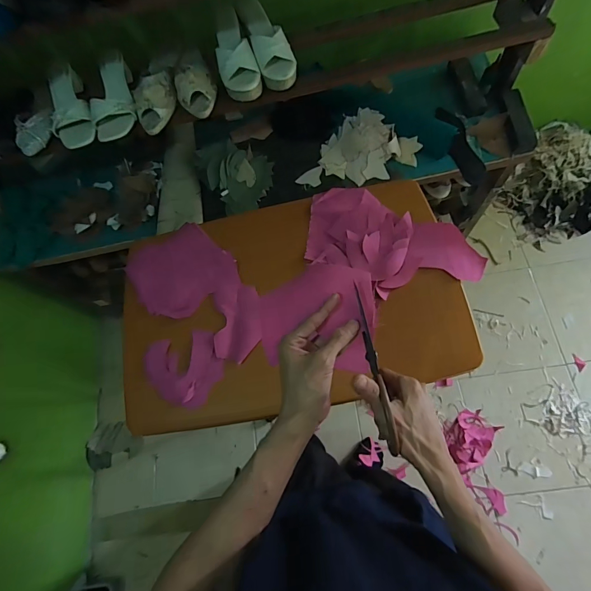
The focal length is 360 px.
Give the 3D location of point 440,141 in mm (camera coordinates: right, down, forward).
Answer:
(393, -416, 969)

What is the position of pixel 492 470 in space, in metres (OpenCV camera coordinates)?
(0.685, 0.607, 1.243)

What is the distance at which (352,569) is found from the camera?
0.303m

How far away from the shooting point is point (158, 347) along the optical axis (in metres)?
0.764

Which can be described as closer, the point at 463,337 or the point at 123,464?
the point at 463,337

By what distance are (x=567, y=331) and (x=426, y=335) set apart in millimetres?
1007

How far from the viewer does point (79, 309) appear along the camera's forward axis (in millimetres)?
1395

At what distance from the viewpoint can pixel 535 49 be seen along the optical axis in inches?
32.43

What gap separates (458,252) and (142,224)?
82.8 centimetres

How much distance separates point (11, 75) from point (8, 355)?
0.779 meters

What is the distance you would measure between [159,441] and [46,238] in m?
0.844

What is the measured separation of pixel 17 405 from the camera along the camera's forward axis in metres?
1.126

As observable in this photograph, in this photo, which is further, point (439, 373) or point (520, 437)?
point (520, 437)

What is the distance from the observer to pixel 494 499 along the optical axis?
4.009ft

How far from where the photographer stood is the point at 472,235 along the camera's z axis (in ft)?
5.093

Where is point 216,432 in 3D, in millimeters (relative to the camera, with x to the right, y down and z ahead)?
(-310, 539, 1410)

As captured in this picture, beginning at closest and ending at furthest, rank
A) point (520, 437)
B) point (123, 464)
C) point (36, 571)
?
point (36, 571), point (520, 437), point (123, 464)

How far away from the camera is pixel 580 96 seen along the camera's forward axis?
1606 millimetres

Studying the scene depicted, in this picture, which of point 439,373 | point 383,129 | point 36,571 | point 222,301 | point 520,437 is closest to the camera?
point 439,373

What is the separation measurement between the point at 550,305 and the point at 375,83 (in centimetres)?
106.0

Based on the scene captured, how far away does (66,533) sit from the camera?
47.26 inches

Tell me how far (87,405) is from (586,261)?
208.6cm

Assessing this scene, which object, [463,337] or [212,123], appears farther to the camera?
[212,123]
